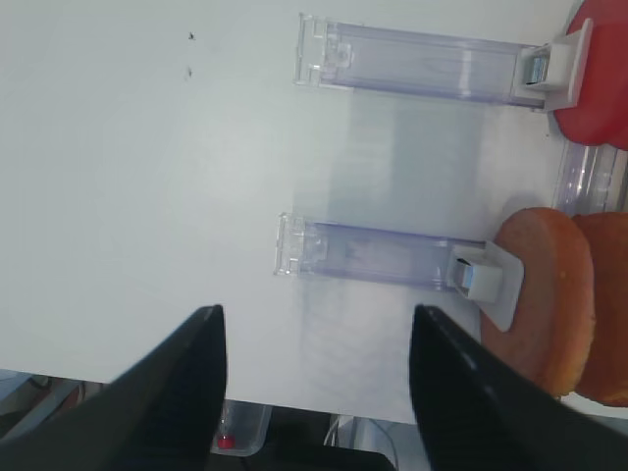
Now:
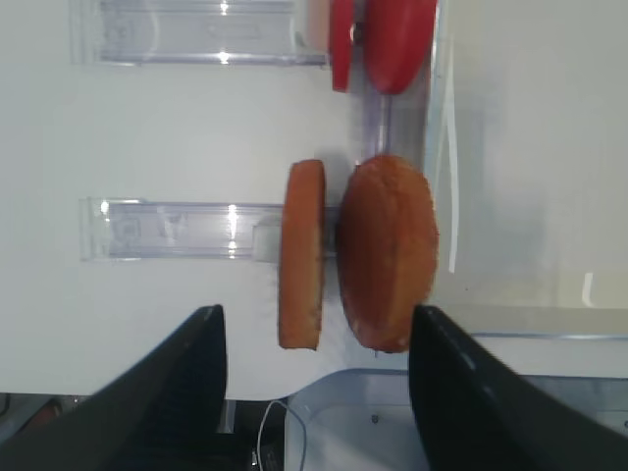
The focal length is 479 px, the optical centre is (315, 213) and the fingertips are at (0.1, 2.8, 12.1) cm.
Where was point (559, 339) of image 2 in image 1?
out of view
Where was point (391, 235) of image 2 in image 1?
out of view
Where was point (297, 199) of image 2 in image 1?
[569, 255]
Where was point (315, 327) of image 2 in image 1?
[574, 382]
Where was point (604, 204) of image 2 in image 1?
out of view
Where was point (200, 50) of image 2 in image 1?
[418, 82]
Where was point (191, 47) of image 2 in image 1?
[408, 78]
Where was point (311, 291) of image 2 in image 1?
[583, 349]
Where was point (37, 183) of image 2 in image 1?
[237, 193]
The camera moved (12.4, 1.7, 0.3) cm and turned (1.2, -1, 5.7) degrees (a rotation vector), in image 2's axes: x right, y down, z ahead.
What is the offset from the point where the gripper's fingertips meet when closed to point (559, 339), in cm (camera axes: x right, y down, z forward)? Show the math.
In image 1: out of view, so can't triangulate
Estimated depth ≈ 27.8 cm
Right of the camera ≈ 14.0 cm
Down from the camera ≈ 7.2 cm
Offset = (right, down, depth) - fingertips = (14.0, 7.2, 27.8) - (0.1, 2.8, 12.1) = (13.9, 4.4, 15.7) cm
Would closing now pinch that exact spot? no
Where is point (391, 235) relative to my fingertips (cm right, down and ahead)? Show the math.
In image 1: out of view, so can't triangulate
Estimated depth ≈ 19.9 cm
Right of the camera = (x - centre x) × depth / focal length = (391 - 315) × 19.9 / 479 = 3.2 cm
Down from the camera = (y - centre y) × depth / focal length = (235 - 213) × 19.9 / 479 = 0.9 cm
Offset = (right, down, depth) - fingertips = (3.2, 0.9, 19.9) - (0.1, 2.8, 12.1) = (3.1, -1.9, 7.8) cm
Would closing now pinch that exact spot? no
